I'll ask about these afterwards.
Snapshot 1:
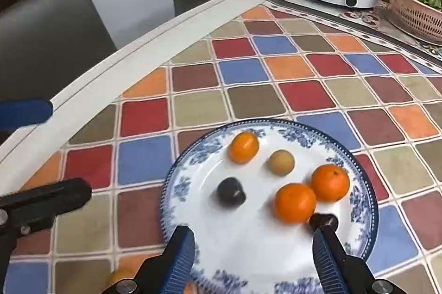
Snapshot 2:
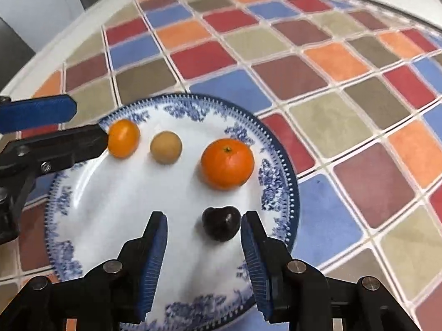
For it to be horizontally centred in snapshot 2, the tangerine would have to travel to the right.
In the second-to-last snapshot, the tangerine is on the right.
